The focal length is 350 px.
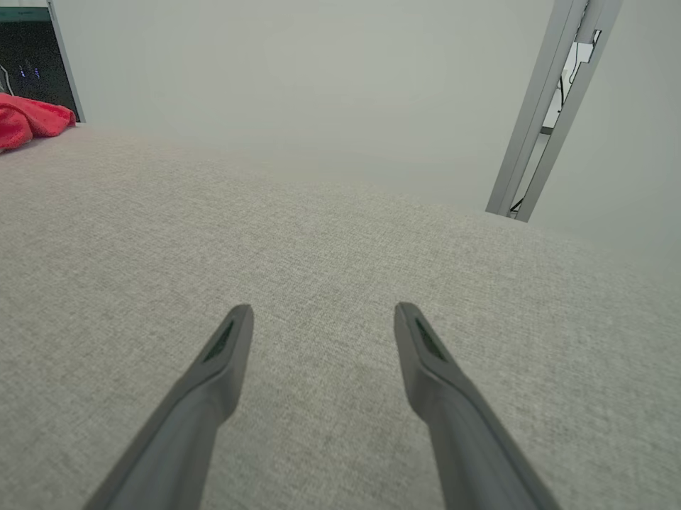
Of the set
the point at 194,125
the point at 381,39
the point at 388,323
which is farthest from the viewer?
the point at 194,125

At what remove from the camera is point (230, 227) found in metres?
0.237

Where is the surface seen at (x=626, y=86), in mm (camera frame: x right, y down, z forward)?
(337, -198, 415)

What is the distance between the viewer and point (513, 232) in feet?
0.877

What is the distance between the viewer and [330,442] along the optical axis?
113 millimetres

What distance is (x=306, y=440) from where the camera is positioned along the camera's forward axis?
4.44 inches

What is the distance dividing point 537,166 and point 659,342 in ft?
1.272

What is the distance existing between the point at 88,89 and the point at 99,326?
0.930 meters

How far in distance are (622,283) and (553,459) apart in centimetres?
15.4

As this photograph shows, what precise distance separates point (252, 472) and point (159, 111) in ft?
2.699

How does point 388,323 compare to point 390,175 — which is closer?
point 388,323

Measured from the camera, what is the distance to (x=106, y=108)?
801 millimetres

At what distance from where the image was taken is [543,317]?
178mm

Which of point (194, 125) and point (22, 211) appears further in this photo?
point (194, 125)

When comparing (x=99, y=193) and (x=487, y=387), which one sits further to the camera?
(x=99, y=193)

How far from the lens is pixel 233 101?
2.113ft

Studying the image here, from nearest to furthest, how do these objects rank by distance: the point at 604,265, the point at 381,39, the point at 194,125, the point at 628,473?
the point at 628,473 < the point at 604,265 < the point at 381,39 < the point at 194,125

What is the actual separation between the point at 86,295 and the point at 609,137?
0.567 meters

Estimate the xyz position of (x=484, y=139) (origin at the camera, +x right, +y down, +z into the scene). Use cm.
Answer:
(20.5, -16.4, 50.7)

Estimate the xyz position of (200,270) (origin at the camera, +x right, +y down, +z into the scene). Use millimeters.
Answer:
(-77, 9, 188)

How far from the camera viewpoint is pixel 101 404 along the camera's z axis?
0.385 feet

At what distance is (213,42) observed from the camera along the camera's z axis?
60.5cm

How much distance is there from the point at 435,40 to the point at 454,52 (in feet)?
0.100
